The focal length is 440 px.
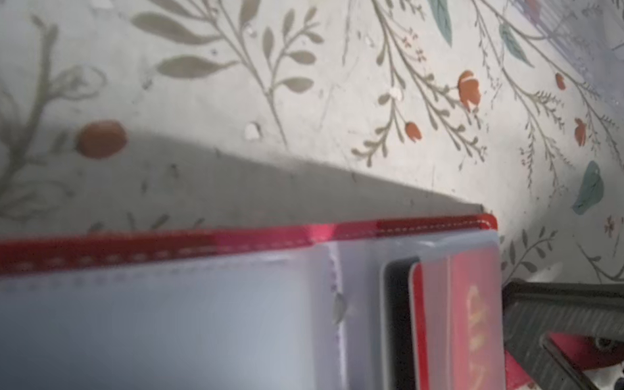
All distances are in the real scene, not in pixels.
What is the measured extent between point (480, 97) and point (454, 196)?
35mm

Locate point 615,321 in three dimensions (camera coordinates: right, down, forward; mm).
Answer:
(85, 32, 105)

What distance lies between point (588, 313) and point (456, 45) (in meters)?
0.089

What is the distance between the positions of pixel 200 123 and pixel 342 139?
0.034m

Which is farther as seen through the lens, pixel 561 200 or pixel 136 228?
pixel 561 200

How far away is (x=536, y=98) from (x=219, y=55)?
4.77 inches

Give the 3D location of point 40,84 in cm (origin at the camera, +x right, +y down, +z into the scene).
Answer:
(-4.2, -1.6, 8.9)

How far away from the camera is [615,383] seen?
13.3 cm

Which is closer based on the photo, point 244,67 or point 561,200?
point 244,67

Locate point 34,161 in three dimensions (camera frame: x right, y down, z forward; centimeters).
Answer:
(-4.3, -0.4, 8.8)

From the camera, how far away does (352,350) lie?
0.277 feet

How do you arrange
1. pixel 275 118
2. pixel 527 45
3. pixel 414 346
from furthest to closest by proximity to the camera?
pixel 527 45 → pixel 275 118 → pixel 414 346

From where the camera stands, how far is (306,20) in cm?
11.6

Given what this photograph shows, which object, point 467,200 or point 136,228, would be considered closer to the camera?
point 136,228

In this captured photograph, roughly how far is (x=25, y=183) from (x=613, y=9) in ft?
0.793

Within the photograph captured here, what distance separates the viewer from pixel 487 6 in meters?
0.153

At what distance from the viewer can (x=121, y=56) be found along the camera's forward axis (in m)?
0.096

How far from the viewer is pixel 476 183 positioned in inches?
5.59

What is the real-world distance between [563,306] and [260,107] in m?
0.095

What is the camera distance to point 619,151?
202mm

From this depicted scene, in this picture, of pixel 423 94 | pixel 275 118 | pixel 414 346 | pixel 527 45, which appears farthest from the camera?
pixel 527 45

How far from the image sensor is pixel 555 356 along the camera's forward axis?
119 mm

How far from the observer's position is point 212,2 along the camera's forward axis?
0.105m
